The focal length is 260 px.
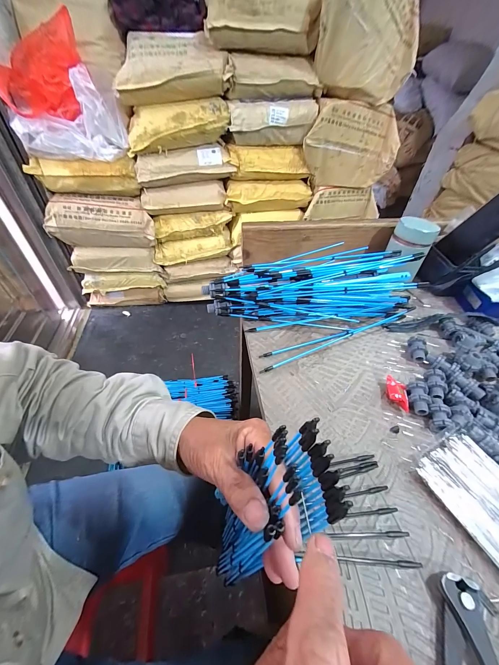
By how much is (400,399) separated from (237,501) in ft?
0.778

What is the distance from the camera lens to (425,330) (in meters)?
0.422

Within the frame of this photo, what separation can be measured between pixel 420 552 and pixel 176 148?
1.362 metres

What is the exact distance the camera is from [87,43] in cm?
100.3

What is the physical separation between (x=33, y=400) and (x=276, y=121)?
1286 mm

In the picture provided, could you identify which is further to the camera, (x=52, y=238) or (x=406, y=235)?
(x=52, y=238)

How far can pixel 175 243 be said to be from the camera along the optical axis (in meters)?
1.358

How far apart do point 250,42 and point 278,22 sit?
4.18 inches

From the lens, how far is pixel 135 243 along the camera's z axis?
4.284 ft

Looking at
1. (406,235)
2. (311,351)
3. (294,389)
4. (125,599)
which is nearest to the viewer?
(294,389)

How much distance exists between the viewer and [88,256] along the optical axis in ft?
4.277

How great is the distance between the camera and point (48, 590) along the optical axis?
329 millimetres

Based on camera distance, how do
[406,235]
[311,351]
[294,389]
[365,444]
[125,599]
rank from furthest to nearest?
[125,599] → [406,235] → [311,351] → [294,389] → [365,444]

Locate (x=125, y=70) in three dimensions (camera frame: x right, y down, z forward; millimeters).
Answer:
(-439, -928, 934)

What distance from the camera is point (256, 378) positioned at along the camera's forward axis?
1.135 ft

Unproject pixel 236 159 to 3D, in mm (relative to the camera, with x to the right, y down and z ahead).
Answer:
(-57, -765, 1165)

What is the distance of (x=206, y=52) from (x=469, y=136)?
158.2cm

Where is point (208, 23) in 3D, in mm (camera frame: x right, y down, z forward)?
(-144, -1073, 915)

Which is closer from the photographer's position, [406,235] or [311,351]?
[311,351]

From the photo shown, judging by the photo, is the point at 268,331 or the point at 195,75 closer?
the point at 268,331

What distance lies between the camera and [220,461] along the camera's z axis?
188 millimetres

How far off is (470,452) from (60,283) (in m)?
1.666

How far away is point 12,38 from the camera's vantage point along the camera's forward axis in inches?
38.85
